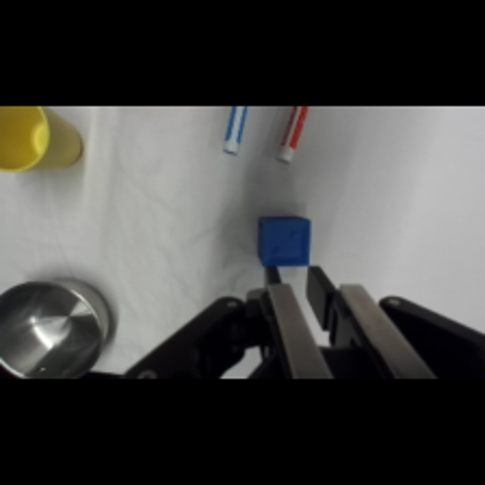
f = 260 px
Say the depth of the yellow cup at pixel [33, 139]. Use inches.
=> Its depth is about 12 inches.
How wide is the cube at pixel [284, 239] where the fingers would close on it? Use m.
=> Around 0.06 meters, I'd say.
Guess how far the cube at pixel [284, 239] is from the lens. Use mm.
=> Maybe 303 millimeters.
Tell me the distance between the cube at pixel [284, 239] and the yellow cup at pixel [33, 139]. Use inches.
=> They're about 13 inches apart.
